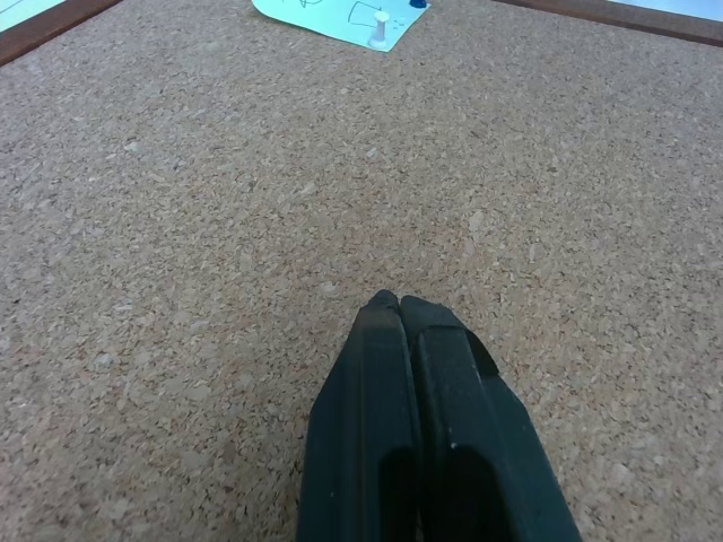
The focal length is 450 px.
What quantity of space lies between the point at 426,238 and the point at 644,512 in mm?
78

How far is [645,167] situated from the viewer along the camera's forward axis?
144 millimetres

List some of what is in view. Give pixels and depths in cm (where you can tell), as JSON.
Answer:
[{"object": "whitish pin", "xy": [381, 27], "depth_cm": 18.2}, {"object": "blue pin", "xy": [417, 3]}]

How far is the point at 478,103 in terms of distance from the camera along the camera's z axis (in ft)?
0.54

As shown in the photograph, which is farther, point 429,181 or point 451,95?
point 451,95

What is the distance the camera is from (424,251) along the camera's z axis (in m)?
0.12

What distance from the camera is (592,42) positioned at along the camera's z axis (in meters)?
0.19

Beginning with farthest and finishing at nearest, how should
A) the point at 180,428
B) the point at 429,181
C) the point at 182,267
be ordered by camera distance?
1. the point at 429,181
2. the point at 182,267
3. the point at 180,428

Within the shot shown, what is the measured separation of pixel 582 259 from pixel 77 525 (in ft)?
0.43

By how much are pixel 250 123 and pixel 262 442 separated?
109 millimetres

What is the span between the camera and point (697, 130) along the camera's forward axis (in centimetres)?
15.6

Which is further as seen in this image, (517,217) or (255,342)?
(517,217)

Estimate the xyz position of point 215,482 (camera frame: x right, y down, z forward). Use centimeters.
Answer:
(-2.9, 4.1, 8.7)

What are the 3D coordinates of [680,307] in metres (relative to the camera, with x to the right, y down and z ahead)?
(0.081, 0.009, 0.113)

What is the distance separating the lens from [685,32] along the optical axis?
0.633 ft

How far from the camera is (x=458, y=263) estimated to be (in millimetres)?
120

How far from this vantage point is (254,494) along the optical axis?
0.09 metres

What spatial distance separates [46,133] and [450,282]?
0.14m
